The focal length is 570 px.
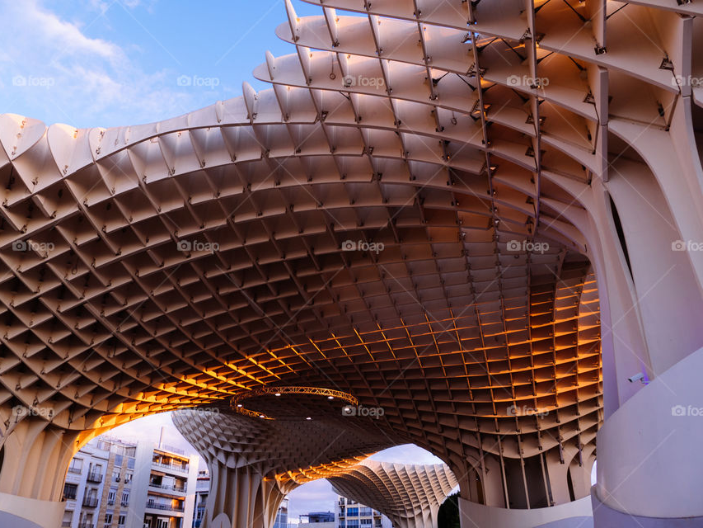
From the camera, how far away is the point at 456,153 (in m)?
22.3

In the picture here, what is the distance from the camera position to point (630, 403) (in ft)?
37.9

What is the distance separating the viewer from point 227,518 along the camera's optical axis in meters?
75.5

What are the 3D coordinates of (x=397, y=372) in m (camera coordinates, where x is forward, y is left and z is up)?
(46.13, -3.76, -8.83)

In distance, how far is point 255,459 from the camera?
78.3m

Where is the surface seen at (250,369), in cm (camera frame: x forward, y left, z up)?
(4650, 835, -865)

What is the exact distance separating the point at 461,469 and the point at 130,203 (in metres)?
41.5

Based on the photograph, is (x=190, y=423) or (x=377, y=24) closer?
(x=377, y=24)

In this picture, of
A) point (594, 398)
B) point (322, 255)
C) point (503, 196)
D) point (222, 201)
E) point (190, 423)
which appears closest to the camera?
point (503, 196)

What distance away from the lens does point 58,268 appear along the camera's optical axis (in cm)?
3149

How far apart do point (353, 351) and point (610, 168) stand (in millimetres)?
30197

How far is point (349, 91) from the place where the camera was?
18828mm

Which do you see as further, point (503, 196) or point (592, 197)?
point (503, 196)

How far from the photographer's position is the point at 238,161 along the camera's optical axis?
24602 mm

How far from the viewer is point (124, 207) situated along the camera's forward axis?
28.5 meters

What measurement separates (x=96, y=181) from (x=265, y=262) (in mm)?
9850

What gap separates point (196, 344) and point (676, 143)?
34.1m

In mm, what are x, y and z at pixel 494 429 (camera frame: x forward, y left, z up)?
(50136, -12683, -14620)

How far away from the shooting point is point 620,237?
16.5 meters

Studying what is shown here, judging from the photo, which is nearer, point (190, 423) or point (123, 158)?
point (123, 158)

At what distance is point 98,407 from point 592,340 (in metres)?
36.8

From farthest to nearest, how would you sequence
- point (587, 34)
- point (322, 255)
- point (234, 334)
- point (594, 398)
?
point (594, 398) → point (234, 334) → point (322, 255) → point (587, 34)

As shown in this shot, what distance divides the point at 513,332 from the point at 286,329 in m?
15.9
